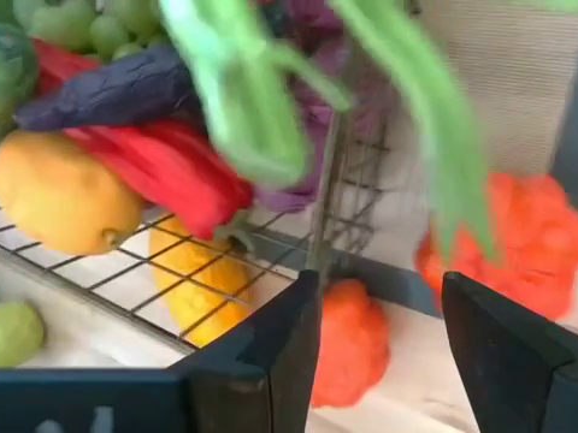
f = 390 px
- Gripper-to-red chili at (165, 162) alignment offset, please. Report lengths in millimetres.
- 90 mm left / 20 mm up
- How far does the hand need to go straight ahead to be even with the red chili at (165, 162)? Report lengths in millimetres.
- Approx. 71 mm
